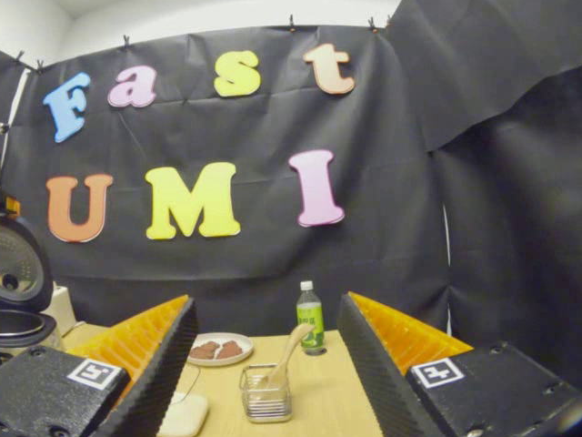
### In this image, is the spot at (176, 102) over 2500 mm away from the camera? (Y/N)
N

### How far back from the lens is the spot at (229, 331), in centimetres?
96.8 cm

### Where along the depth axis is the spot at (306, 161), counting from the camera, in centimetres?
105.3 cm

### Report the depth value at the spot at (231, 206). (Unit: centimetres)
103.9 cm

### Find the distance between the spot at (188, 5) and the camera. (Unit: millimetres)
1367 mm

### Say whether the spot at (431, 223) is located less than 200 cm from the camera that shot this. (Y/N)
Y

